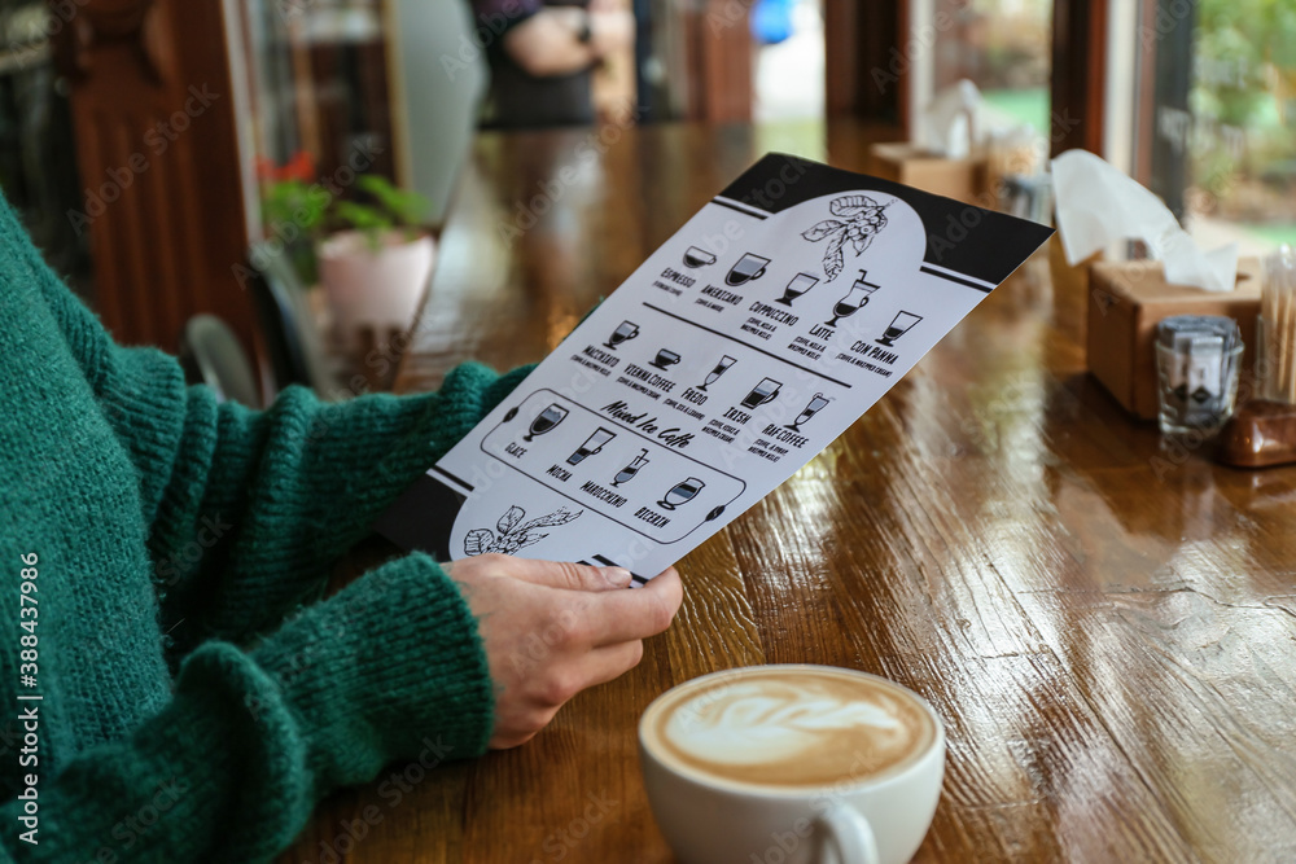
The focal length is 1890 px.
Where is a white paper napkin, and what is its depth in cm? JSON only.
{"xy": [1130, 216], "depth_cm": 111.9}
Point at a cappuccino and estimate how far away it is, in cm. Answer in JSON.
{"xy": [788, 728], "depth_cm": 65.9}
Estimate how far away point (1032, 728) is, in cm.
74.8
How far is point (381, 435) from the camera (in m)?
0.947
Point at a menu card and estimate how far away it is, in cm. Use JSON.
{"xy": [713, 372], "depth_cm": 85.6}
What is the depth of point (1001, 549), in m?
0.900
